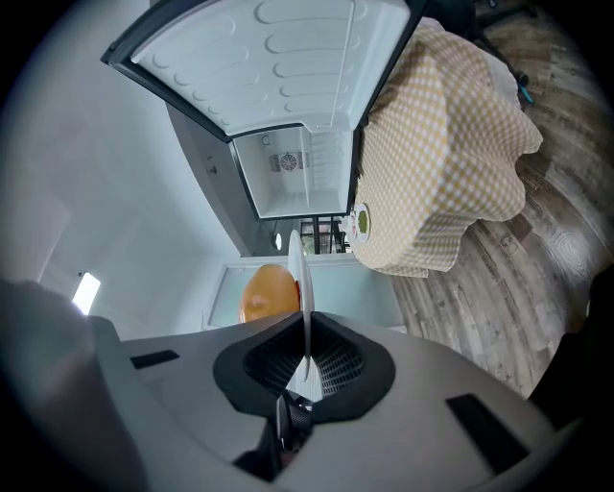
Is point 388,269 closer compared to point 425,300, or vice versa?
point 388,269

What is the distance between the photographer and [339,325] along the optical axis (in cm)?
8.2

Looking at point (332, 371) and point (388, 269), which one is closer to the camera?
point (332, 371)

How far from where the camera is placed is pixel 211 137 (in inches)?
83.10

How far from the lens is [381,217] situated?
406 mm

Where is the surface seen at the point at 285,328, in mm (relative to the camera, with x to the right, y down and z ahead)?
(-14, 53, 81)

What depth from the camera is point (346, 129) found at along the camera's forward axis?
0.341 m

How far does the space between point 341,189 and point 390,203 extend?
0.382 metres

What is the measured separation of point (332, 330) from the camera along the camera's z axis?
0.078m

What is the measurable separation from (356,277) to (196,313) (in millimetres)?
2308

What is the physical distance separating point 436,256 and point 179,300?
9.375ft

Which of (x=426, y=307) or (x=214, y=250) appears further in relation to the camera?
(x=214, y=250)

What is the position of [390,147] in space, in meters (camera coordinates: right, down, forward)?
(0.205, -0.234, 0.293)

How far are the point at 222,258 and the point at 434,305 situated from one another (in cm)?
284.3

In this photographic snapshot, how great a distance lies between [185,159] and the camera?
43.00 inches

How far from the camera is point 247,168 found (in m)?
0.528

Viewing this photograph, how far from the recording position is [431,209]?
0.207 m

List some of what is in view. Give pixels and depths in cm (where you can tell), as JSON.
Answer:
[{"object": "orange bun", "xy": [269, 293], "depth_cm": 12.2}, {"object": "plate", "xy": [305, 288]}]
